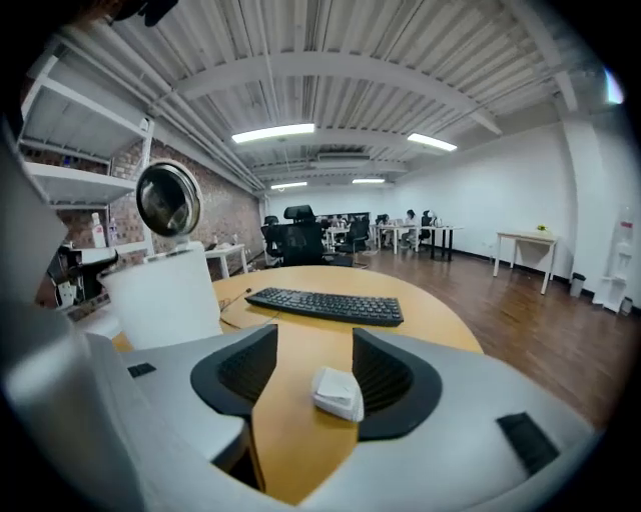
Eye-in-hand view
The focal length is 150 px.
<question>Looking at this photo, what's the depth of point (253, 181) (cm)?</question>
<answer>394.5 centimetres</answer>
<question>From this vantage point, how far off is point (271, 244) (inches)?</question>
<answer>122.6 inches</answer>
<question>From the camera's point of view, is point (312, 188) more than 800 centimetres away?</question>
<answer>no</answer>
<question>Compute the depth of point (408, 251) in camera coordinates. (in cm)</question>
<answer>367.6 centimetres</answer>
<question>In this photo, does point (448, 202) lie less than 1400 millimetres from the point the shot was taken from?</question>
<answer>no</answer>
